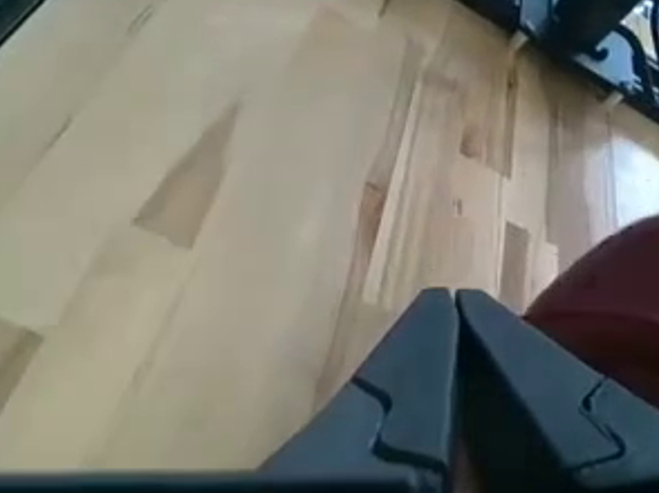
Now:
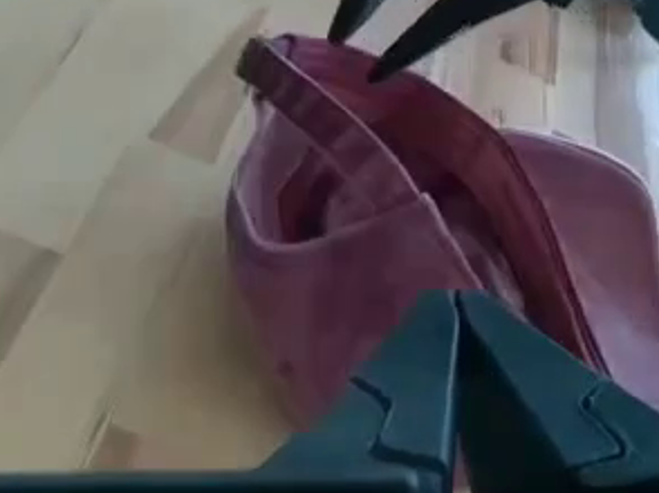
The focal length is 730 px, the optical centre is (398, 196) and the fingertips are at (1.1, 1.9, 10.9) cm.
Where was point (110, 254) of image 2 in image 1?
[93, 336]
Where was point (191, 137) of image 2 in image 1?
[171, 224]
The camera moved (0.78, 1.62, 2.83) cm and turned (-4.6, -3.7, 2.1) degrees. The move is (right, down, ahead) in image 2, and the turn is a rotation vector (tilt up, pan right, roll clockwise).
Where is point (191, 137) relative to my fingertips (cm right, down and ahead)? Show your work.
Same point in image 1: (171, 224)
Lens distortion: small
With the camera's turn undone = (171, 224) rotated by (4.6, 3.7, -2.1) degrees = (222, 173)
Shift in y = 173 - 137 = 36 px
Pixels from centre = 173 - 196 = -23 px
Depth = (focal length * move down - pixels from centre * move ahead) / shift = (730 * 1.62 - (-23) * 2.83) / 36 = (1182.6 - (-65.09)) / 36 = 1247.69 / 36 = 34.7 cm
Right of the camera = (x - centre x) * depth / focal length = (191 - 398) * 34.7 / 730 = -9.8 cm
Down from the camera = (y - centre y) * depth / focal length = (137 - 196) * 34.7 / 730 = -2.8 cm
Offset = (right, down, depth) - fingertips = (-9.8, -2.8, 34.7) - (1.1, 1.9, 10.9) = (-10.9, -4.7, 23.8) cm
Between the fingers? no
